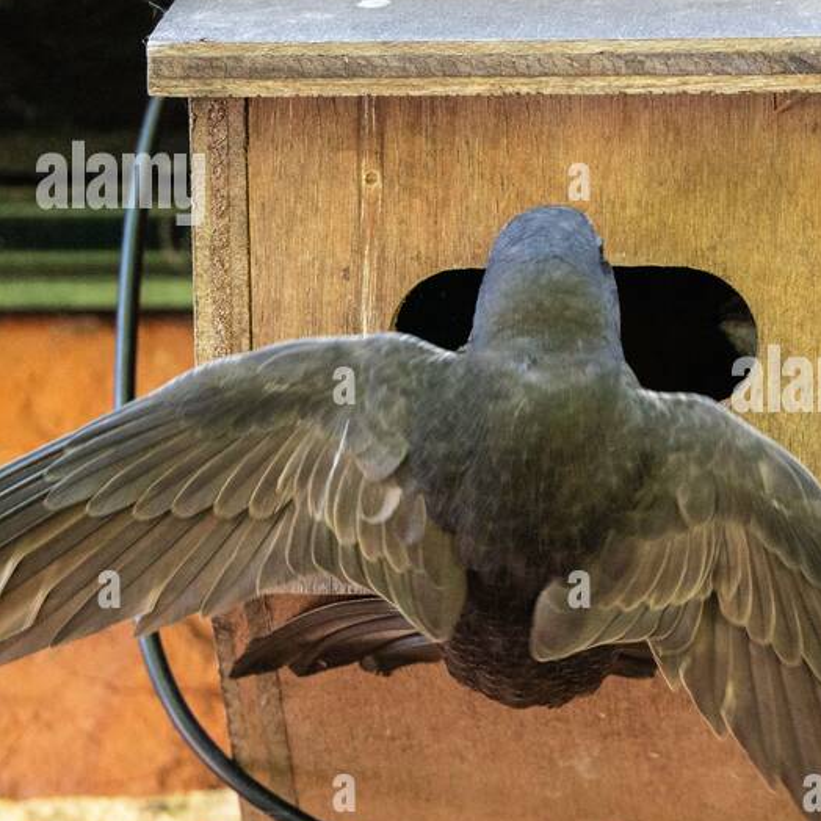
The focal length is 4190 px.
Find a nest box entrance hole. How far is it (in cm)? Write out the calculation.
Position in the image: (651, 326)
Opposite edges: (401, 301), (755, 337)
Size in pixels = √((755 − 401)² + (337 − 301)²) = 356 px
Real size ≈ 6.5 cm
Depth = focal length × real size / size in pixels = 4190 × 6.5 / 356 = 76.5 cm
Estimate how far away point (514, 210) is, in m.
0.686
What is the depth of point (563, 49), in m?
0.666
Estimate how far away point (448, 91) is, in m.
0.670
